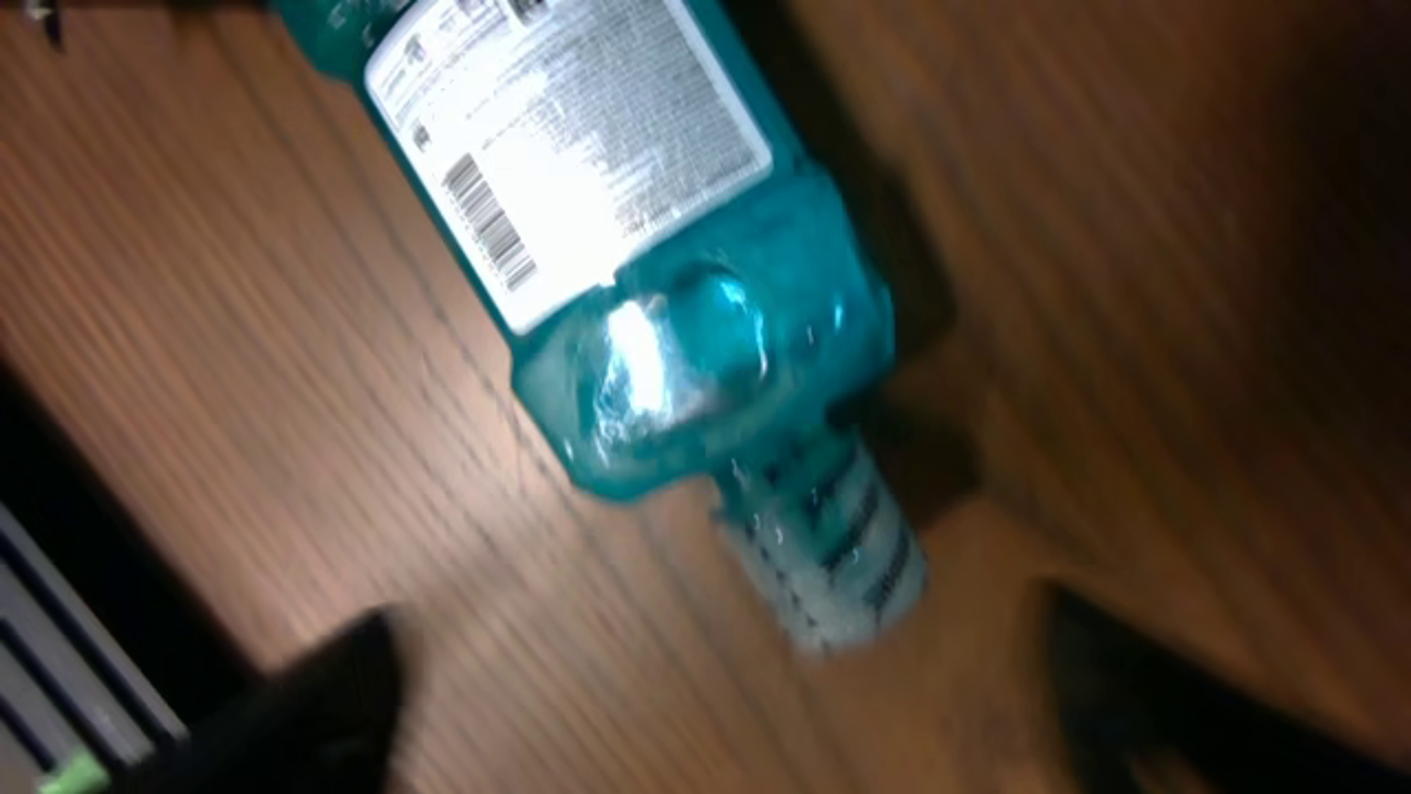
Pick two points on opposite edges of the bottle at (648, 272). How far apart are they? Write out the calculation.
Physical size ≈ 6.1 cm
Endpoints: (513, 356), (818, 167)
Size in the image = √((818 - 513)² + (356 - 167)²) = 359 px
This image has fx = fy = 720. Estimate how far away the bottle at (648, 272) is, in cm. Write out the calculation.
Distance from the camera = focal length × physical size / size in the image = 720 × 6.1 / 359 = 12.2 cm
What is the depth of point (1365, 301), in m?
0.130
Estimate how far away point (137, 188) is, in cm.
18.3
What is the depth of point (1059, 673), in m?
0.088
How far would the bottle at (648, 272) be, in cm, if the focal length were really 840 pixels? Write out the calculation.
Distance from the camera = focal length × physical size / size in the image = 840 × 6.1 / 359 = 14.3 cm
